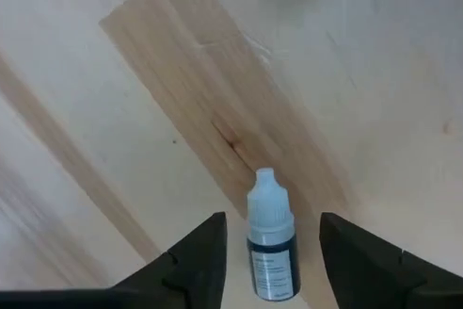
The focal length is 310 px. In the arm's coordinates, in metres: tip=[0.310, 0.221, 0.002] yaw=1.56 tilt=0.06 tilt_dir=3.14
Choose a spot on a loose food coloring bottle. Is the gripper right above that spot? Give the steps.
Loose food coloring bottle: at (271, 253)
Spot straight below the gripper: (274, 222)
Error right in the image ≈ -0.001 m
Error up in the image ≈ -0.011 m
Image right, in the arm's axes = (cos(yaw), sin(yaw)) = (cos(1.56), sin(1.56)) = (0.011, 1.000)
Image up, in the arm's axes = (-sin(yaw), cos(yaw)) = (-1.000, 0.011)
Move = error right × image right + error up × image up = -0.001 × (0.011, 1.000) + (-0.011) × (-1.000, 0.011) = (0.011, -0.001) m
New position = tip + move = (0.310, 0.221) + (0.011, -0.001) = (0.321, 0.220) m
Distance to move = √(0.011² + (-0.001)²) = 0.011 m
Lined up (within 0.02 m)? 0.011 < 0.02, so yes
